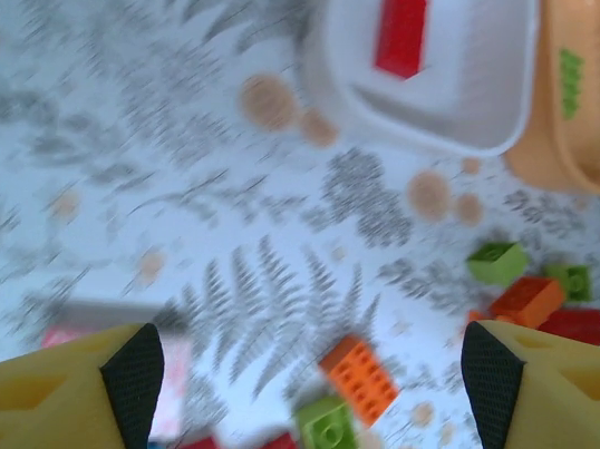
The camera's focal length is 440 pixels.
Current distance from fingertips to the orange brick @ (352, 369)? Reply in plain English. Measured from the fingertips, the orange brick @ (352, 369) is 0.202 m away.
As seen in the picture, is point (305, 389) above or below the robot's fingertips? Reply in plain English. In the picture, point (305, 389) is below the robot's fingertips.
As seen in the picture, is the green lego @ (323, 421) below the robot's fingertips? Yes.
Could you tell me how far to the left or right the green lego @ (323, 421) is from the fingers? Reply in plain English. The side offset from the fingertips to the green lego @ (323, 421) works out to 0.010 m to the right.
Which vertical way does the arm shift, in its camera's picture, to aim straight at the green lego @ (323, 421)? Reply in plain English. As shown by the wrist cam, the gripper reaches the green lego @ (323, 421) in aim by moving down.
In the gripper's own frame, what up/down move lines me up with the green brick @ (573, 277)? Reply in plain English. The TCP, moving up or down in the gripper frame to center on the green brick @ (573, 277), needs to go 0.162 m down.
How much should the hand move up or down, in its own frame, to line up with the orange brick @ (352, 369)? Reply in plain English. The up/down offset of the orange brick @ (352, 369) from the tool axis, in the gripper's frame, is 0.154 m down.
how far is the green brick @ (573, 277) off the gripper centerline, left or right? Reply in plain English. Measured left/right from the fingertips, the green brick @ (573, 277) sits 0.229 m to the right.
